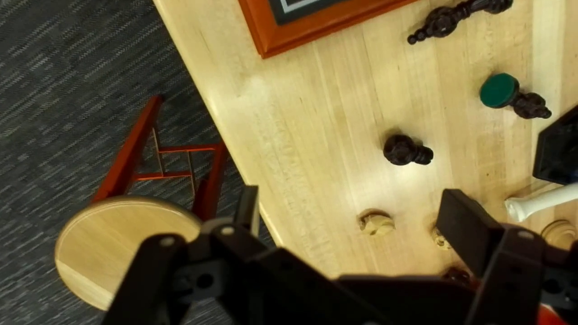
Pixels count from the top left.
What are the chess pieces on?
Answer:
They are on a pale wooden table.
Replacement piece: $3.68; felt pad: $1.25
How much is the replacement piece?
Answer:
$3.68
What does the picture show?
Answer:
A view past dark gripper parts of a pale wood table with scattered dark and light chess pieces, the corner of a reddish wood frame, and a round-topped stool beside it.
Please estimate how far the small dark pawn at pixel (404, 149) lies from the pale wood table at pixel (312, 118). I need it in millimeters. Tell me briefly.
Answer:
roughly 79 mm
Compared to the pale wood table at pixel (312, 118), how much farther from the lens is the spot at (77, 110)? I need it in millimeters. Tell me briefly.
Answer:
Around 924 mm, I think.
